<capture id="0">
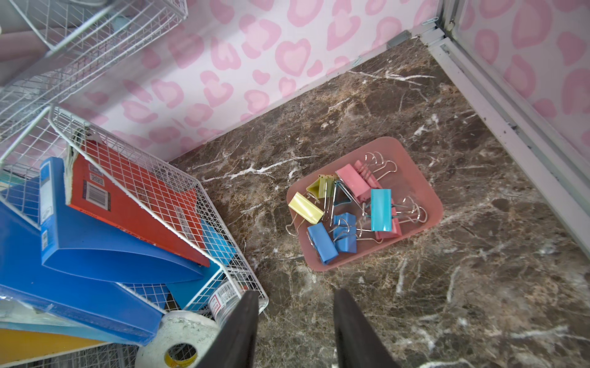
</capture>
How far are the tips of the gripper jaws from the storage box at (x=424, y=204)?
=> 25.3 cm
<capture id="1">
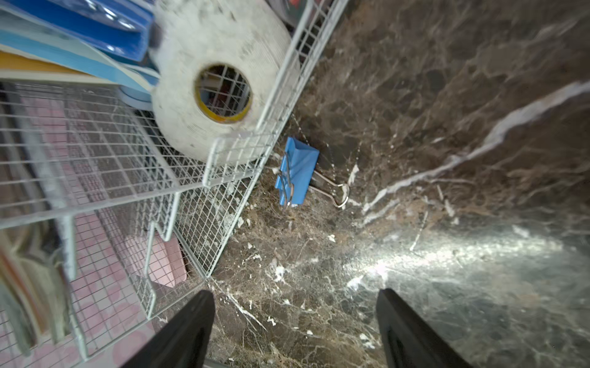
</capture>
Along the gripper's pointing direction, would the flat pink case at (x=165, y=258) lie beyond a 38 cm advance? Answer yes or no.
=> no
